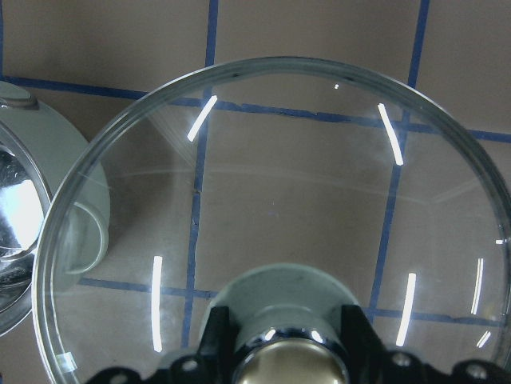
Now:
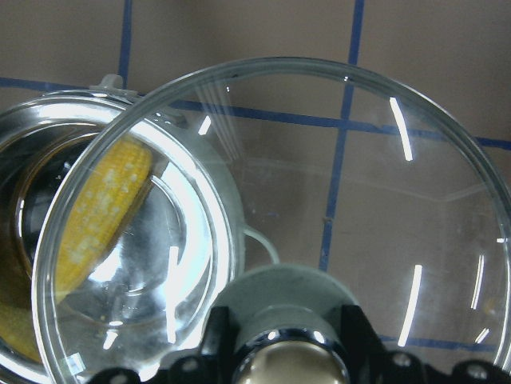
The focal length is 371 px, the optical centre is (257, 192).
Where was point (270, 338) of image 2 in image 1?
moved
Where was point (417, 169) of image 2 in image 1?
[275, 144]
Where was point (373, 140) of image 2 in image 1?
[233, 118]
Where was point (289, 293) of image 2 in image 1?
moved
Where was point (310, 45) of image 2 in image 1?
[169, 29]
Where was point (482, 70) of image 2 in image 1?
[333, 49]
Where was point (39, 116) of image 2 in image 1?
out of view
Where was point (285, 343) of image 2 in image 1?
moved
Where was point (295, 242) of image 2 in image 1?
[167, 213]
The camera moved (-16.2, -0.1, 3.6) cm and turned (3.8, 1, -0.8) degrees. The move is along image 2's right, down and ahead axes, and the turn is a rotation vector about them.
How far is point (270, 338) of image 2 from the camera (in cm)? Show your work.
Same point in image 1: it moved, so can't triangulate
Depth by eye ≈ 12.6 cm
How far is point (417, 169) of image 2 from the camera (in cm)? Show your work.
Same point in image 1: (275, 144)
Lens distortion: small
Without the rotation = (275, 144) rotated by (-3.8, -1, 0.8) degrees = (269, 169)
Shift in x = 269 − 417 = -148 px
Pixels from centre = 269 − 257 = 12 px
Depth = (focal length × move right − pixels from centre × move ahead) ÷ shift = (371 × (-16.2) − 12 × 3.6) ÷ (-148) = (-6010.2 − 43.2) ÷ (-148) = -6053.4 ÷ (-148) = 40.9 cm
